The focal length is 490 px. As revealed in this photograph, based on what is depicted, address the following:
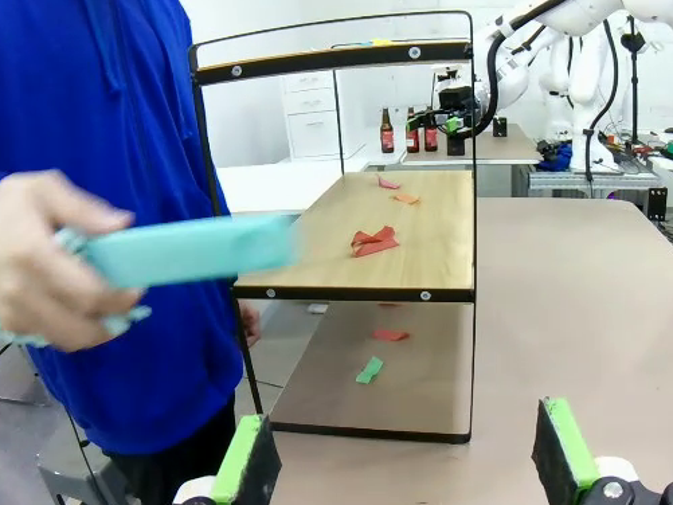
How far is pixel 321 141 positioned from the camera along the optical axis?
2.03 metres

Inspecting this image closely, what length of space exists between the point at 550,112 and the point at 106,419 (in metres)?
2.94

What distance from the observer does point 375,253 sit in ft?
1.43

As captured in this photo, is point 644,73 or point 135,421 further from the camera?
point 644,73

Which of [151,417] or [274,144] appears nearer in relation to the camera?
[151,417]

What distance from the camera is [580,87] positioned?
1963 mm

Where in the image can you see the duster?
[186, 250]

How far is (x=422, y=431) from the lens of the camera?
0.42 meters

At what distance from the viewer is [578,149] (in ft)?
6.58

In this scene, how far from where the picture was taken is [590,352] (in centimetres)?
51.0

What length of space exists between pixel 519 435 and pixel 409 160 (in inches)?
73.21

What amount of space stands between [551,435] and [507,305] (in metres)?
0.56

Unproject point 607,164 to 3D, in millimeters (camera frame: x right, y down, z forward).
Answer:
(1248, -422, 1995)

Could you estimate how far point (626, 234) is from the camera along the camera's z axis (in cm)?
82.5

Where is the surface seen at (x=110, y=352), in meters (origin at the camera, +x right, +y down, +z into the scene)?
(-0.275, 0.118, 0.540)

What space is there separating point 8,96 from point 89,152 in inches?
4.11

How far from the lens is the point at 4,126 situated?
36.3 centimetres

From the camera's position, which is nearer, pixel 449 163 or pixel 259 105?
pixel 449 163
